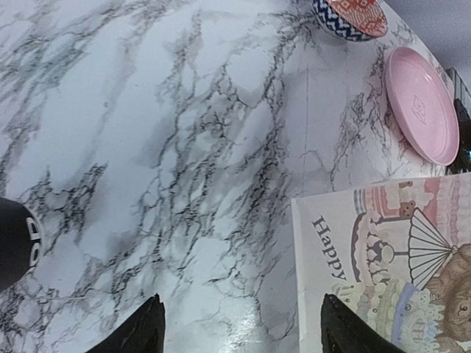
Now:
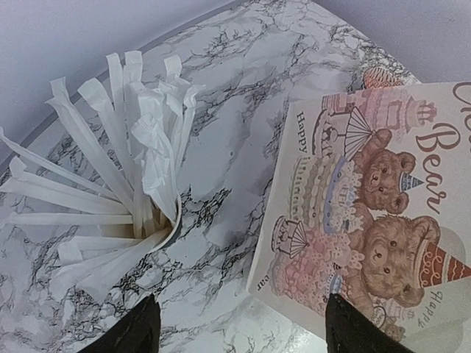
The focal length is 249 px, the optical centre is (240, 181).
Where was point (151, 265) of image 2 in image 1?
[23, 296]
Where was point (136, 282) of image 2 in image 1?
[14, 321]
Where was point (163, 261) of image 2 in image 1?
[35, 289]
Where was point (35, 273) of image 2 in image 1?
out of view
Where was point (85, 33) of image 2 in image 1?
out of view
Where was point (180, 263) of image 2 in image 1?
[56, 290]
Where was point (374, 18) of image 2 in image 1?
out of view
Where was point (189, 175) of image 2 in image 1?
[46, 151]
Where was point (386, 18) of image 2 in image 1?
out of view
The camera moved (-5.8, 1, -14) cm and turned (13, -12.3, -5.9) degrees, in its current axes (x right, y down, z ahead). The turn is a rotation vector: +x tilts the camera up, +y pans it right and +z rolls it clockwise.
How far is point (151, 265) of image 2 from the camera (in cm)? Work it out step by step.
Same point in image 1: (23, 296)
Lens distortion: too large to triangulate
Estimated depth ≈ 30.4 cm
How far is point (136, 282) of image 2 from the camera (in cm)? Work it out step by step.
Same point in image 1: (14, 321)
Lens distortion: too large to triangulate
Estimated depth ≈ 29.4 cm
